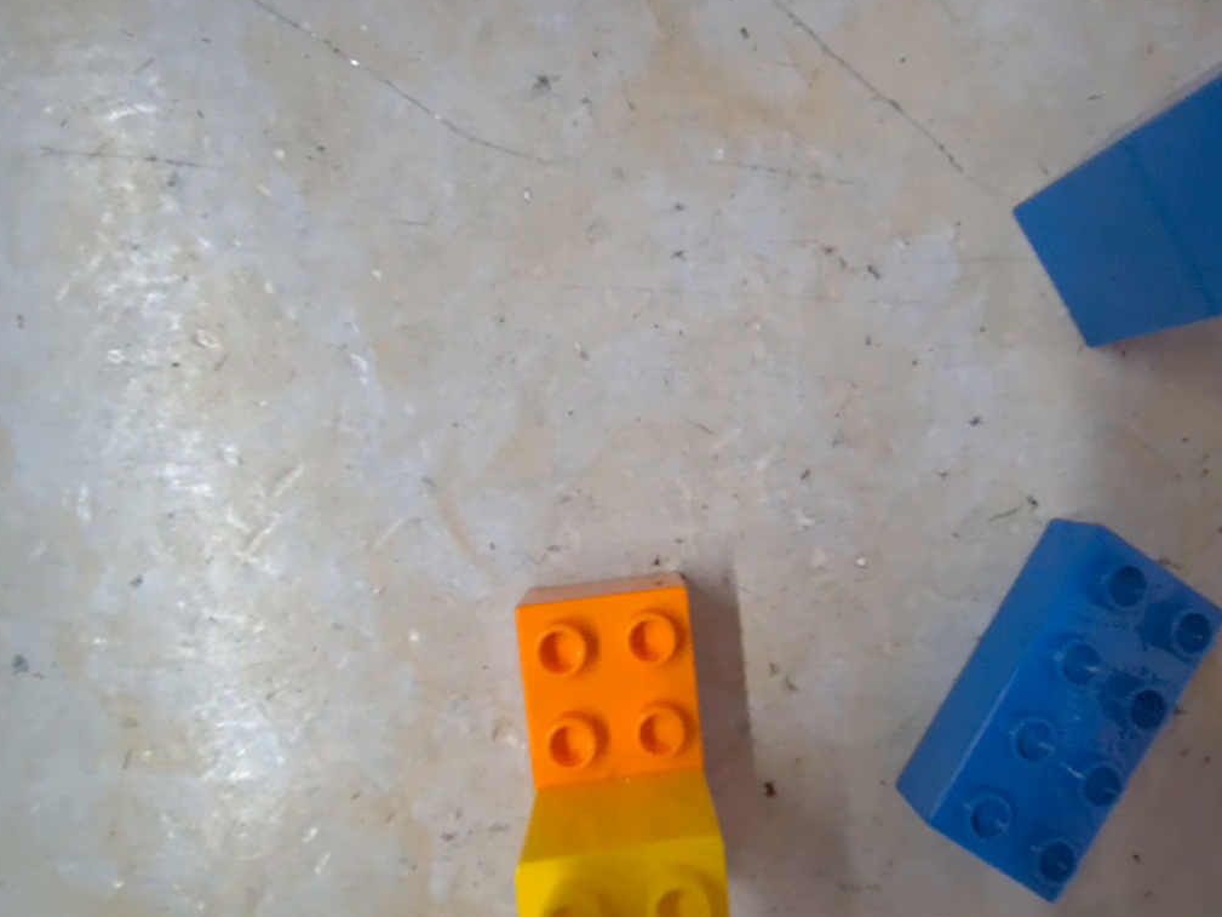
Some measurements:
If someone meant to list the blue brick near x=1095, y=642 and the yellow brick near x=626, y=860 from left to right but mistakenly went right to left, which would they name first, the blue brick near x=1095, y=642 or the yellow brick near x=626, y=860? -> The blue brick.
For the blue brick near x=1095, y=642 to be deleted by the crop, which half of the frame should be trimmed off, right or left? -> Right.
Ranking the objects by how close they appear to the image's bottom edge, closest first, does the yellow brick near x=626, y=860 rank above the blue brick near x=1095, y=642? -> Yes.
